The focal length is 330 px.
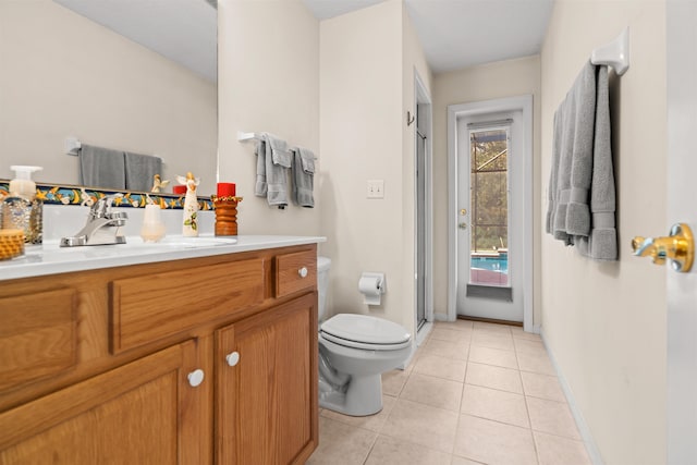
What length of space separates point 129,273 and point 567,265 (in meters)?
1.95

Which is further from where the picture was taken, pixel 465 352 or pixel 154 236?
pixel 465 352

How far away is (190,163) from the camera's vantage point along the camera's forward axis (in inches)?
54.1

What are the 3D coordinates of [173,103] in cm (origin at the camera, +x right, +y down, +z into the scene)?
(-69, -51, 130)

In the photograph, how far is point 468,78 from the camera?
302 cm

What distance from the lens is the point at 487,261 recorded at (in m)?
3.12

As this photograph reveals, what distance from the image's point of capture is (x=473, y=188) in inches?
123

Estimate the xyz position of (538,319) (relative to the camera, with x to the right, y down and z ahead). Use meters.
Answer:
(1.61, 0.74, 2.80)

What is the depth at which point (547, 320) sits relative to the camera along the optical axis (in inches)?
97.1

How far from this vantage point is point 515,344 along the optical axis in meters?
2.55

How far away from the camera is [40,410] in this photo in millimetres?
540

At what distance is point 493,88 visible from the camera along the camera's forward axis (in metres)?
2.93

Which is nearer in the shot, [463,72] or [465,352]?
[465,352]

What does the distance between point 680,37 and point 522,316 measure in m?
2.99

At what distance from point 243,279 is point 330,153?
1.50 meters

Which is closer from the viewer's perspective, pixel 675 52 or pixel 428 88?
pixel 675 52

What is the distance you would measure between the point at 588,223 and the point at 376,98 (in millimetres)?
1446

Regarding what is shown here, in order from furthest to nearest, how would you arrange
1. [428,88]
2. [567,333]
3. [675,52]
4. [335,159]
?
[428,88] > [335,159] > [567,333] > [675,52]

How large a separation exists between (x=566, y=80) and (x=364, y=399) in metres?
1.96

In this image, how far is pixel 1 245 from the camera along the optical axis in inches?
23.4

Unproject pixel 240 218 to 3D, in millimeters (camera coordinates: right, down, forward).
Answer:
(-545, -71, 1660)

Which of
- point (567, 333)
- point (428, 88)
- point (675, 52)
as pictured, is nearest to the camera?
point (675, 52)

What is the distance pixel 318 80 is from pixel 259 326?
1848mm
